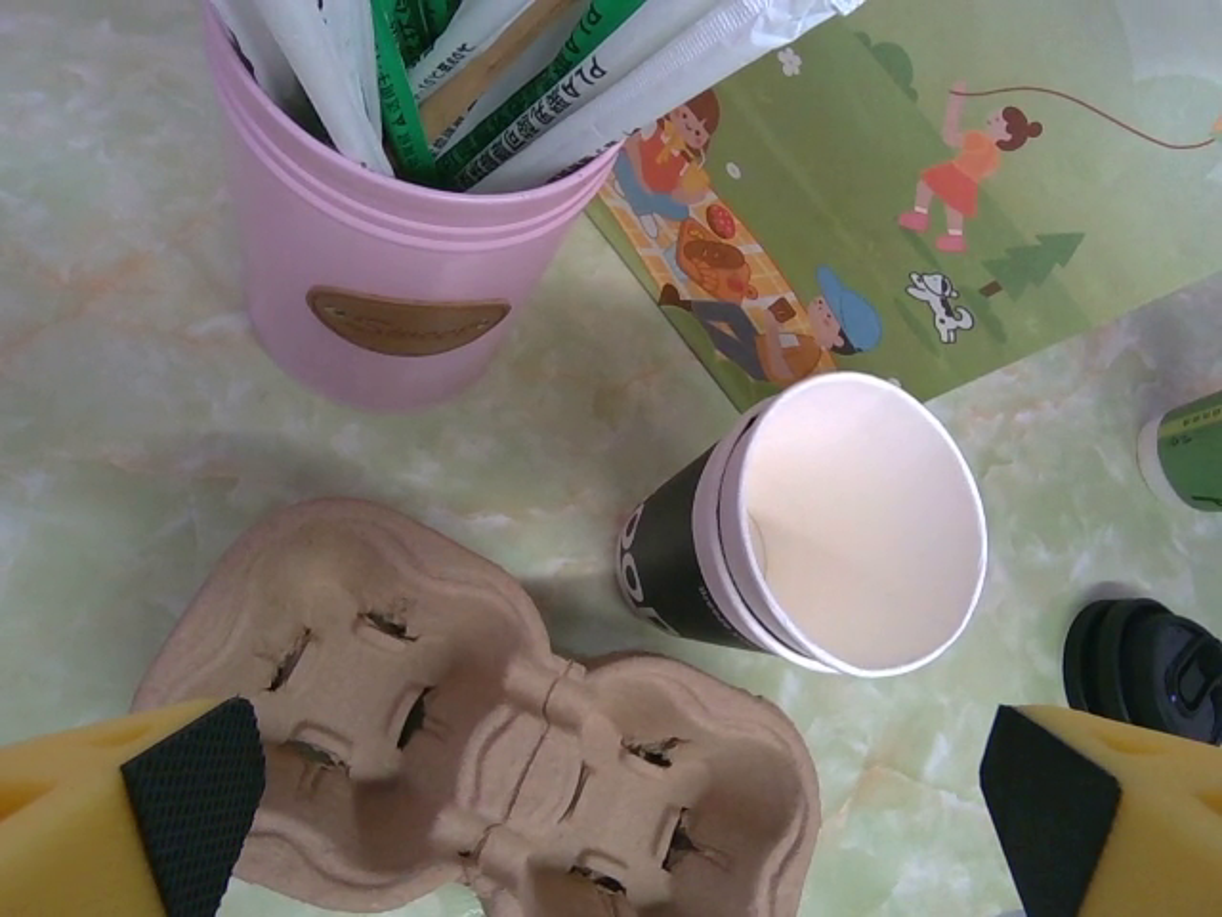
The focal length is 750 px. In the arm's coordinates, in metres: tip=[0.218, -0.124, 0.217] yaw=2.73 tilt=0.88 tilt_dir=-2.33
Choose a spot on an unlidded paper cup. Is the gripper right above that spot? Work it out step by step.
Unlidded paper cup: pixel (816, 543)
Where the gripper would land: (420, 687)
Offset right in the image ≈ 0.142 m
Offset up in the image ≈ 0.055 m
Image right, in the arm's axes = (cos(yaw), sin(yaw)) = (cos(2.73), sin(2.73)) = (-0.916, 0.400)
Image up, in the arm's axes = (-sin(yaw), cos(yaw)) = (-0.400, -0.916)
Move = offset right · image right + offset up · image up = 0.142 · (-0.916, 0.400) + 0.055 · (-0.400, -0.916) = (-0.152, 0.006) m
Target = tip + move = (0.218, -0.124) + (-0.152, 0.006) = (0.066, -0.118) m
Length of the move = √((-0.152)² + 0.006²) = 0.152 m
Lined up (within 0.02 m)? 0.152 ≥ 0.02, so no
